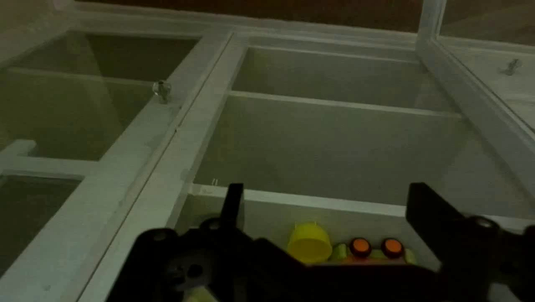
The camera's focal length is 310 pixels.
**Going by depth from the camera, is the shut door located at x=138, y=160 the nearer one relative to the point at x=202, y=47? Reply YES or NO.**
YES.

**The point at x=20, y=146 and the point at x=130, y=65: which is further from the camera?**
point at x=130, y=65

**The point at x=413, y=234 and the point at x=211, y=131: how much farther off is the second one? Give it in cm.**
7.2

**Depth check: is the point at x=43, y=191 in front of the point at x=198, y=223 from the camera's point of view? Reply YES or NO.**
YES.

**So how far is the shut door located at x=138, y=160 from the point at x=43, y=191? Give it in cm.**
10.6

